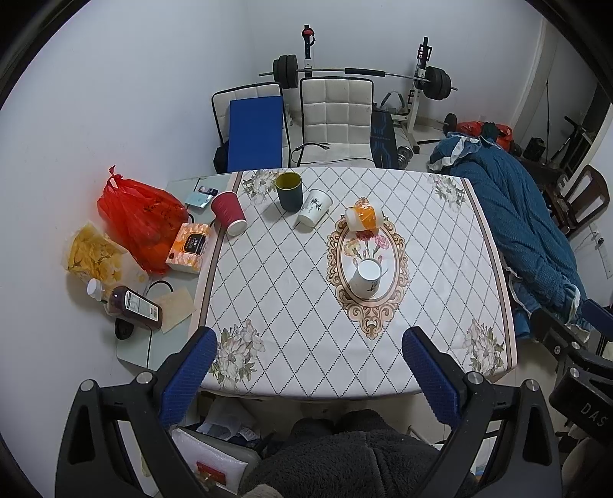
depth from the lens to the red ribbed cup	61 cm
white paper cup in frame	true
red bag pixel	[140, 221]
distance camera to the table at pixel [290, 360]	49 cm
